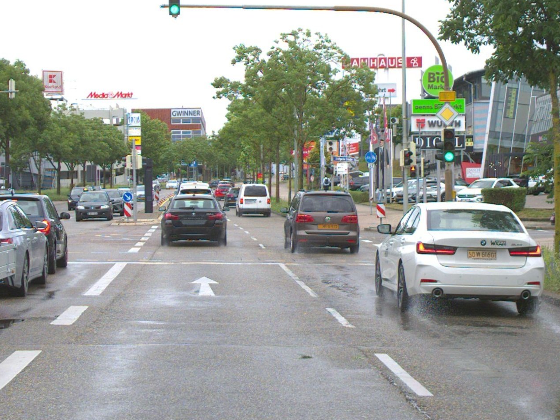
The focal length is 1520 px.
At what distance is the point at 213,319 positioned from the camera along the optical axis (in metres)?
18.4

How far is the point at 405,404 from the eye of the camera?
1124 centimetres

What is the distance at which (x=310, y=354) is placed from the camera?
1455cm

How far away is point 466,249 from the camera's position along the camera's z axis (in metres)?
18.7

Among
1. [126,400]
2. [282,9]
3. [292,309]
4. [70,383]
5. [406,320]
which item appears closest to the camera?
[126,400]

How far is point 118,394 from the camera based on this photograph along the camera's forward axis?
11.6m

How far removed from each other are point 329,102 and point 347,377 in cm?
6747

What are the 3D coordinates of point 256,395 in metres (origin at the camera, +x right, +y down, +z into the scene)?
(-0.18, 1.40, 11.53)

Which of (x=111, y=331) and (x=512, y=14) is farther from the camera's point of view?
(x=512, y=14)

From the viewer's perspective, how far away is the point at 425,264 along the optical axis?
62.7 ft

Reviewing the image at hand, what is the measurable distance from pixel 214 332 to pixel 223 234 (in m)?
24.6

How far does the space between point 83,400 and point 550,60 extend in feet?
51.7

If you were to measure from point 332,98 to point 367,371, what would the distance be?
67177mm

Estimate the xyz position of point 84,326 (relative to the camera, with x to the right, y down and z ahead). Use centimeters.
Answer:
(-224, 133, 1732)

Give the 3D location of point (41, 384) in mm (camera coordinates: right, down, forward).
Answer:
(-1902, 1381, 12060)

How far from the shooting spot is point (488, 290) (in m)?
18.6

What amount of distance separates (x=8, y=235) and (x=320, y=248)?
19.4 meters

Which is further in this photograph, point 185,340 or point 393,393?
point 185,340

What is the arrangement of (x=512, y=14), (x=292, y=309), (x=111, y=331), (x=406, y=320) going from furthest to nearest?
(x=512, y=14) → (x=292, y=309) → (x=406, y=320) → (x=111, y=331)

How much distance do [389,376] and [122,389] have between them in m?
2.36

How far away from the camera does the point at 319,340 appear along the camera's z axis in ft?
52.5

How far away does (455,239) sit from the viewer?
61.6 feet
